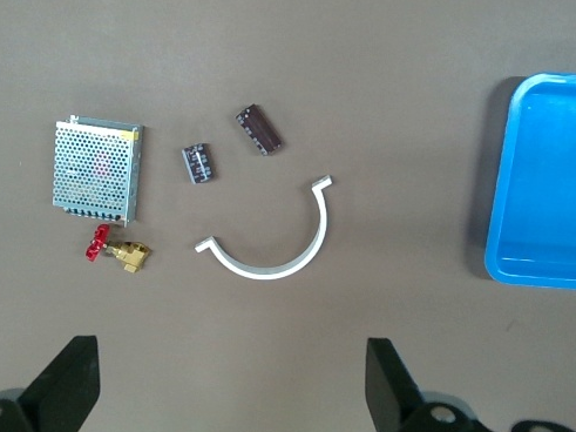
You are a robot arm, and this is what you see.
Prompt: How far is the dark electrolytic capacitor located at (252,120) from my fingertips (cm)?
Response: 43.2 centimetres

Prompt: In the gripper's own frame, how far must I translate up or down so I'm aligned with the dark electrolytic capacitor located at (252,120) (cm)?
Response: 11.4 centimetres up

